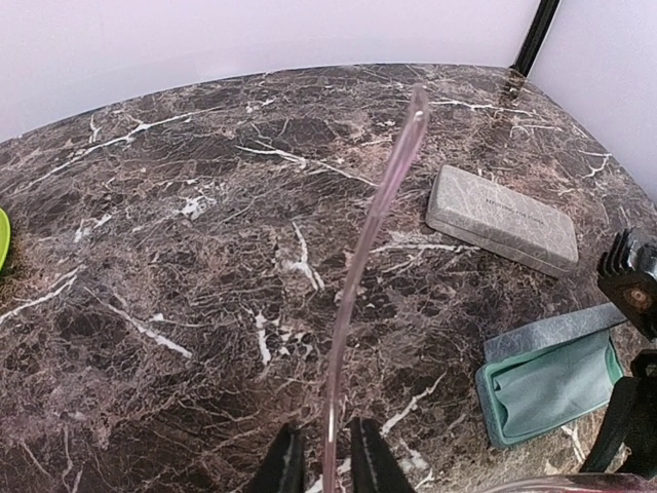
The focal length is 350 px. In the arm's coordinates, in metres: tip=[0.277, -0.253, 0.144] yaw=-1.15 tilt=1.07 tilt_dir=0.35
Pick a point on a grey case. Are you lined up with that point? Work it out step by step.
Grey case: pixel (473, 210)
Where the gripper would land if it went straight down: (300, 458)
Gap right in the picture ≈ 0.148 m
Gap up in the picture ≈ 0.193 m
Picture right, in the arm's axes = (cos(yaw), sin(yaw)) = (cos(-1.15), sin(-1.15)) = (0.408, -0.913)
Picture up, in the arm's axes = (-sin(yaw), cos(yaw)) = (0.913, 0.408)
Move = gap right × picture right + gap up × picture up = 0.148 × (0.408, -0.913) + 0.193 × (0.913, 0.408) = (0.237, -0.056) m
Target = tip + move = (0.277, -0.253) + (0.237, -0.056) = (0.514, -0.309) m
Length of the move = √(0.237² + (-0.056)²) = 0.244 m
Lined up (within 0.02 m)? 0.244 ≥ 0.02, so no
